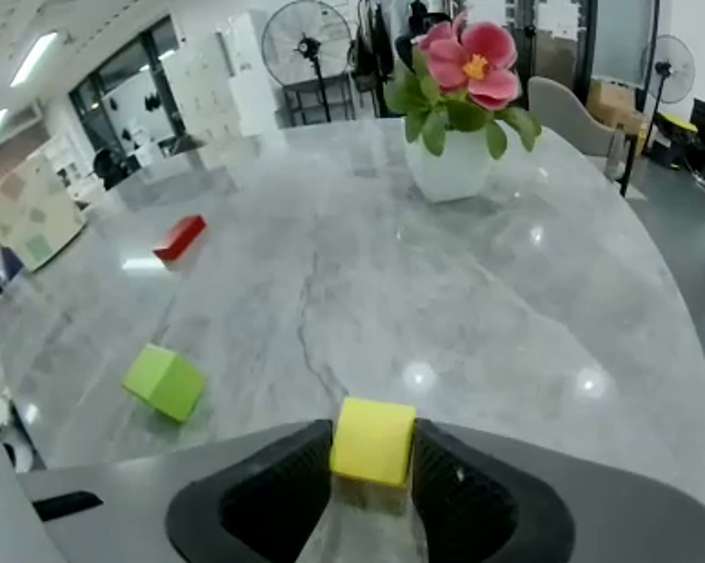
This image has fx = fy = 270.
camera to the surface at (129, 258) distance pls 30.1cm
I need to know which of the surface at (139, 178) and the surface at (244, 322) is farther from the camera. the surface at (139, 178)
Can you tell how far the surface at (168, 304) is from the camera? 21.7cm
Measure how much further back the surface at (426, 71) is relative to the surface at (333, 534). 6.6cm
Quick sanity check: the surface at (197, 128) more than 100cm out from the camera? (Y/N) Y
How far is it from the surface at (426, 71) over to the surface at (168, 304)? 27.1cm
